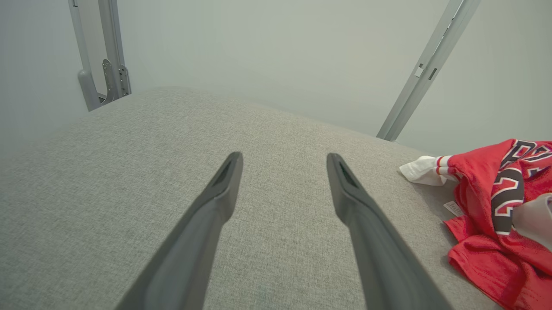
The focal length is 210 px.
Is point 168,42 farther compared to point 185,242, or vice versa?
point 168,42

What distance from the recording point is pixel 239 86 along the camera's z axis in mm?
745

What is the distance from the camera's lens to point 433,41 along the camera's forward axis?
57.2 cm

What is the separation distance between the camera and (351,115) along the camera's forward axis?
0.724 metres

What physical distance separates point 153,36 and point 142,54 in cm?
8.8

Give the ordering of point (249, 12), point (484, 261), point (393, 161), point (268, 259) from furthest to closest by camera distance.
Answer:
point (249, 12)
point (393, 161)
point (484, 261)
point (268, 259)

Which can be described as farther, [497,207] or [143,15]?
[143,15]

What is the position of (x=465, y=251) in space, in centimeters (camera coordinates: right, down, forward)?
(19.7, 10.7, 20.7)

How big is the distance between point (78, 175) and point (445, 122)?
2.984ft

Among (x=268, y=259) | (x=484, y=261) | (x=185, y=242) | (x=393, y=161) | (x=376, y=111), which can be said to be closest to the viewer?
(x=185, y=242)

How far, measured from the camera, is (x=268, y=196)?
0.773ft

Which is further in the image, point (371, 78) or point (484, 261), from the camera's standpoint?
point (371, 78)

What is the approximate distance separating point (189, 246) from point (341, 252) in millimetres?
178

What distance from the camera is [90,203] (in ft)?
0.628

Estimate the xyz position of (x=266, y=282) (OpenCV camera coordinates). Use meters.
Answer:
(-0.007, 0.110, 0.169)

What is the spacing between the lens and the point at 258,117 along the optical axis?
38.8 centimetres

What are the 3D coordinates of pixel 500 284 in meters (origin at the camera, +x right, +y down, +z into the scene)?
(0.220, 0.134, 0.188)

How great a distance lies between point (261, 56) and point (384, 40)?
1.193 feet

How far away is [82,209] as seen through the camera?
18.5 cm

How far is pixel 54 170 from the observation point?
213mm

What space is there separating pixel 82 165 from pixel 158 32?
2.127ft

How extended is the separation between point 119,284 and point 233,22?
0.691m

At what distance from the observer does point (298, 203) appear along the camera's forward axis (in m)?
0.236
